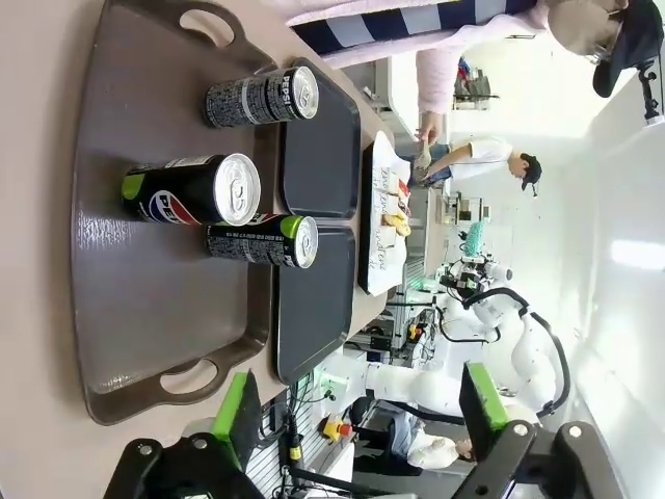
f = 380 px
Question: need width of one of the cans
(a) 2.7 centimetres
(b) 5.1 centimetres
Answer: b

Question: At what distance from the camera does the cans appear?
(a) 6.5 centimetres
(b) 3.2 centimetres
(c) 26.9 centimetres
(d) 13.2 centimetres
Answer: c

